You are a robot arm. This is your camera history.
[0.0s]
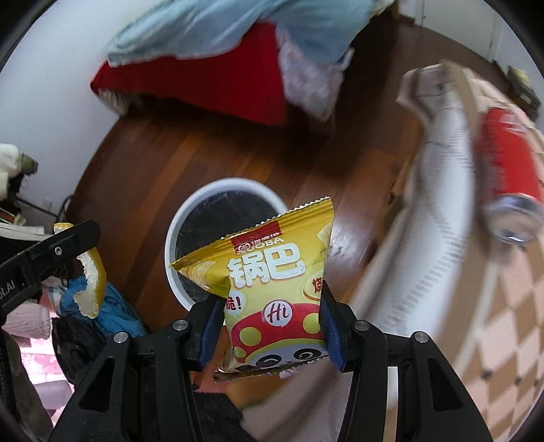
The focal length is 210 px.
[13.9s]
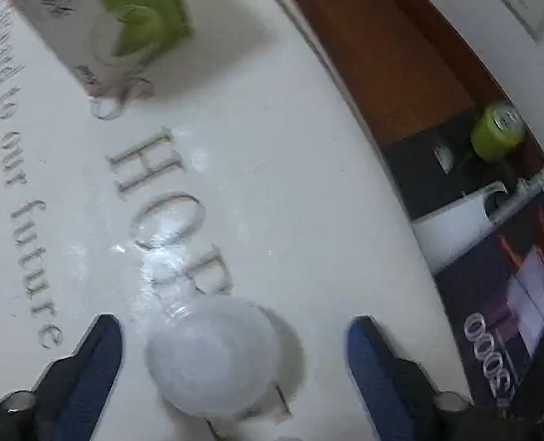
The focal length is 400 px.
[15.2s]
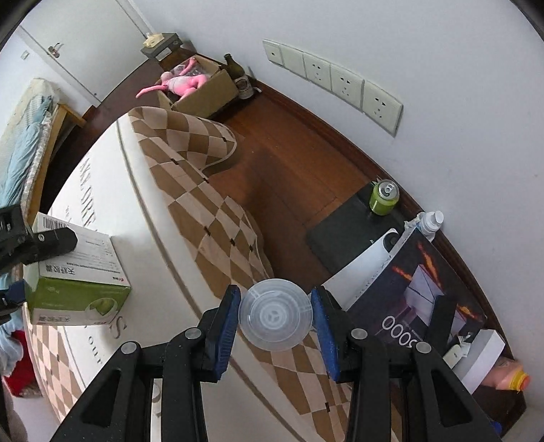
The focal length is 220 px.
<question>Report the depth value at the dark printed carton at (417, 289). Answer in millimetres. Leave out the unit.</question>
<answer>386</answer>
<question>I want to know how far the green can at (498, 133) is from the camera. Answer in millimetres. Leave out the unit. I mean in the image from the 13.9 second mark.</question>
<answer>490</answer>
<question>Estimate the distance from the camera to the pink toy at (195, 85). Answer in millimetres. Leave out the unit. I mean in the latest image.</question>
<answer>684</answer>
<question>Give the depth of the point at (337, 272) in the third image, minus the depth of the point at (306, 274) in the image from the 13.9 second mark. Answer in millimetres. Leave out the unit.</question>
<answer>354</answer>
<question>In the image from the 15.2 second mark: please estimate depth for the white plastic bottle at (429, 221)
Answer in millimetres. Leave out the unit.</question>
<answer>374</answer>
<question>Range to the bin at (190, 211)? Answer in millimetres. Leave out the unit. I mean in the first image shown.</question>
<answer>390</answer>
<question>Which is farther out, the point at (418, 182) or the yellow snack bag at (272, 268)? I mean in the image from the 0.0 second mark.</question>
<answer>point at (418, 182)</answer>
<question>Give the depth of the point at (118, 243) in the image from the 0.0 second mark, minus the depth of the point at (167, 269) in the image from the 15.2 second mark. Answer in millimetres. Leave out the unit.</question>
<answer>647</answer>
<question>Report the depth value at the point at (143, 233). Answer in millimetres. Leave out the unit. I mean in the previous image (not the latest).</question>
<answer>142</answer>
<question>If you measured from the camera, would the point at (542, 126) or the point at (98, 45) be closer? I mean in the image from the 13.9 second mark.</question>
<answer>point at (98, 45)</answer>
